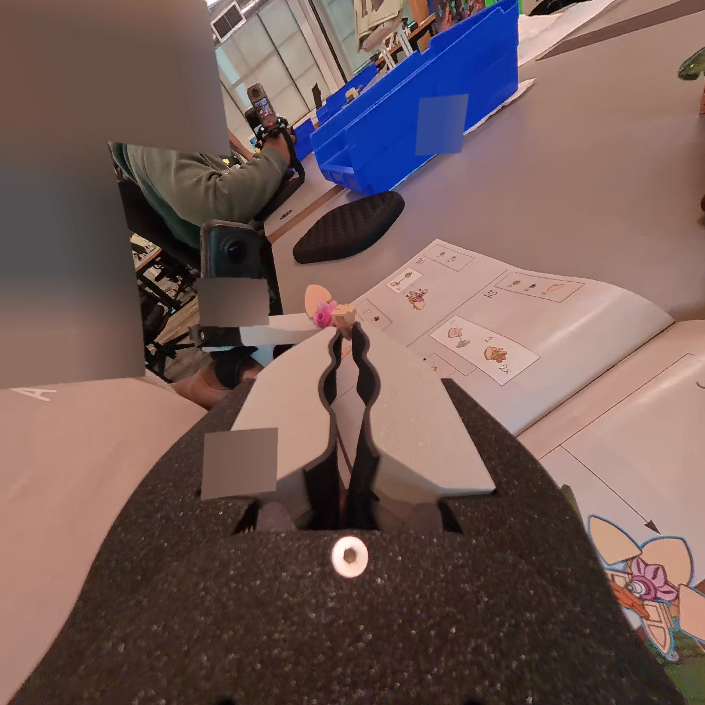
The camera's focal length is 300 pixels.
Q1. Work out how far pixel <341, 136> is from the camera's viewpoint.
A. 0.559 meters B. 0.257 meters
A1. A

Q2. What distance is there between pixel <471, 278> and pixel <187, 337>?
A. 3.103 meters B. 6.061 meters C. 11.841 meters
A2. A

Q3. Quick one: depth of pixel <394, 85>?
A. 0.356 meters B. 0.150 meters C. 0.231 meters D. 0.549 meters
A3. D

